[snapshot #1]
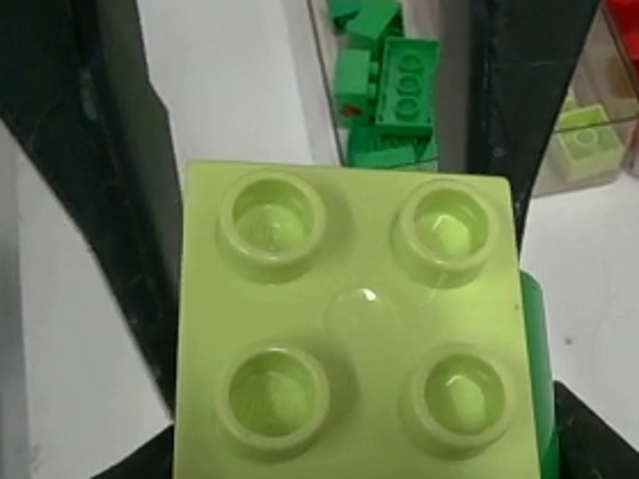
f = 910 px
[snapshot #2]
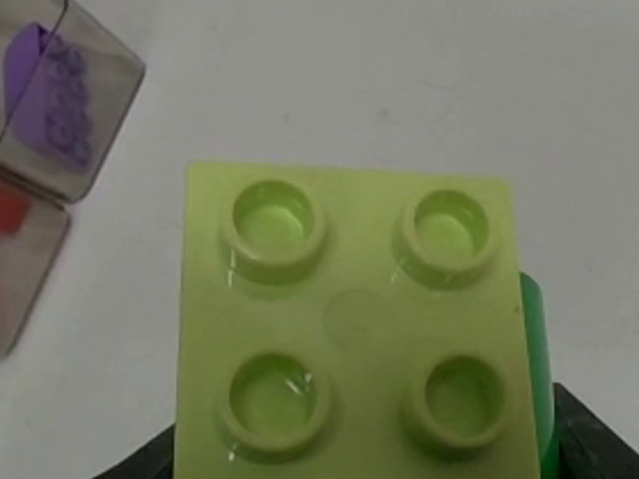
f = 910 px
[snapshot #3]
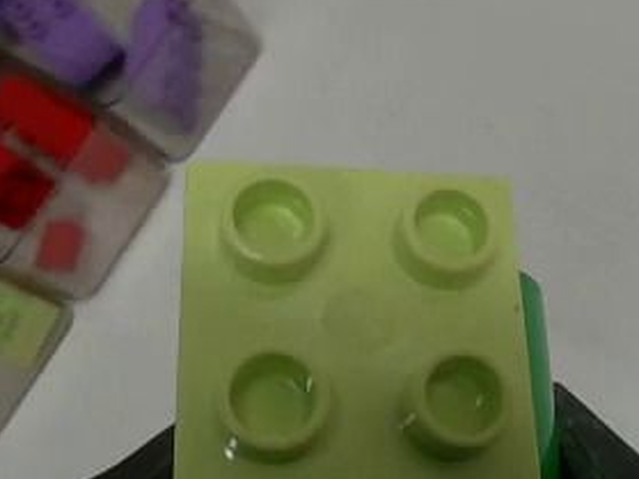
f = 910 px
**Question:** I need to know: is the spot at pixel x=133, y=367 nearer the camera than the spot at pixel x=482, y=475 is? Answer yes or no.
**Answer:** no

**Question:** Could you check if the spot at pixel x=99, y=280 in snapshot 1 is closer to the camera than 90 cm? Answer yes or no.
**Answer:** yes

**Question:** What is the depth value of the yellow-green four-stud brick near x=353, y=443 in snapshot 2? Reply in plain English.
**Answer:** It's about 9.8 cm away.

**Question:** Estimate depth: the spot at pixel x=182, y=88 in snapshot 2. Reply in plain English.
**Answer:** I'd estimate 43.0 cm.

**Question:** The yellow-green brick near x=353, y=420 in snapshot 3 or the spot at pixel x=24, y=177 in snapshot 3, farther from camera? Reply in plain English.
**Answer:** The spot at pixel x=24, y=177 in snapshot 3 is further.

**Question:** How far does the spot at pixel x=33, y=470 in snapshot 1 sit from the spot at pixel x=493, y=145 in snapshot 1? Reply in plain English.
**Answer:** Approximately 38.2 cm.

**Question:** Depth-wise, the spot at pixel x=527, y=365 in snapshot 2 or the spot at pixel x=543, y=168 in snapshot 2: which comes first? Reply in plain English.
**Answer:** Closer: the spot at pixel x=527, y=365 in snapshot 2

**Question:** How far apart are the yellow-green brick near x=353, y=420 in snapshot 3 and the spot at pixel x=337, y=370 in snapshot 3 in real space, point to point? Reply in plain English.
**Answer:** I get 0.6 cm.

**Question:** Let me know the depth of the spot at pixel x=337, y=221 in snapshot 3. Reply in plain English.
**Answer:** Close to 10.6 cm.

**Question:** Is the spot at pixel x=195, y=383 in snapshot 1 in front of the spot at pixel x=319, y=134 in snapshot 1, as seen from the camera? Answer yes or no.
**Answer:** yes

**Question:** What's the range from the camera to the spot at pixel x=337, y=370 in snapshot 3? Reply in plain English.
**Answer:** It's roughly 10.0 cm from the lens.

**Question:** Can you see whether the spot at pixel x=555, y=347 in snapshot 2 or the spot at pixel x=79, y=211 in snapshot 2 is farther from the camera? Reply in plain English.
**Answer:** I think the spot at pixel x=79, y=211 in snapshot 2.

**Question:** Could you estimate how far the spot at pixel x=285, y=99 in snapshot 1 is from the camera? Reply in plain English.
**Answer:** The spot at pixel x=285, y=99 in snapshot 1 sits about 54.8 cm away.

